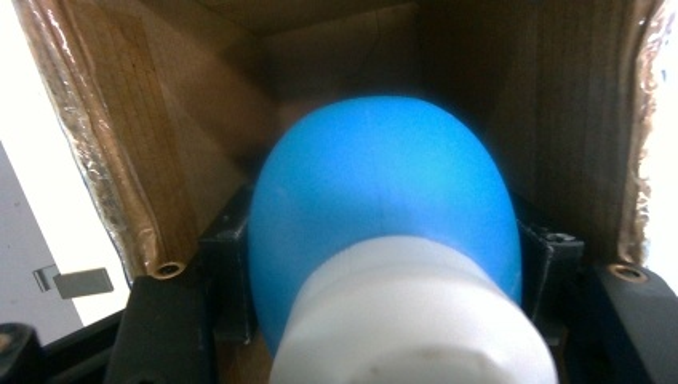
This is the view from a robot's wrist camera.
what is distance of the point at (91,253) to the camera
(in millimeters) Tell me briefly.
Measured from the camera, the point at (91,253) is 269mm away.
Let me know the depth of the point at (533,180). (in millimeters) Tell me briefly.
The point at (533,180) has a depth from the camera of 82mm.
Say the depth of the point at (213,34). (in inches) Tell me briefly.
The distance between the lens and the point at (213,34) is 4.8in.
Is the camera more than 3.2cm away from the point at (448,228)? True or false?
True.
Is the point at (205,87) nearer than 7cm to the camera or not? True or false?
False.
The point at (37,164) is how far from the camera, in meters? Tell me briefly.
Measured from the camera, the point at (37,164) is 0.251m away.
